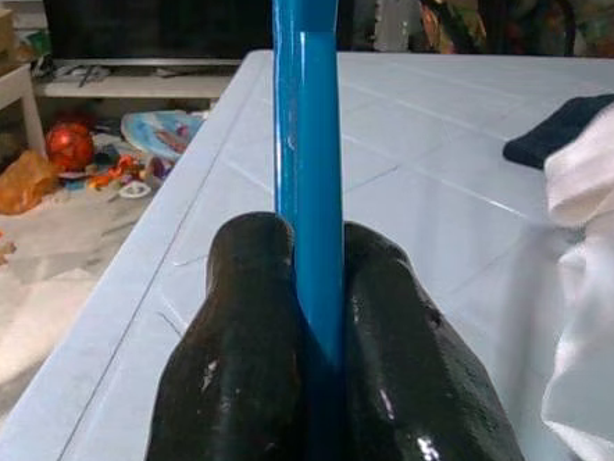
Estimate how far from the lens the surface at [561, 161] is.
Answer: 33.1 centimeters
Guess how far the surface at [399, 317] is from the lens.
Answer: 7.0 centimeters
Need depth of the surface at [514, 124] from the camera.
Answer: 52.9 centimeters
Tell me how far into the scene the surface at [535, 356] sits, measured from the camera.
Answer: 25.7 centimeters
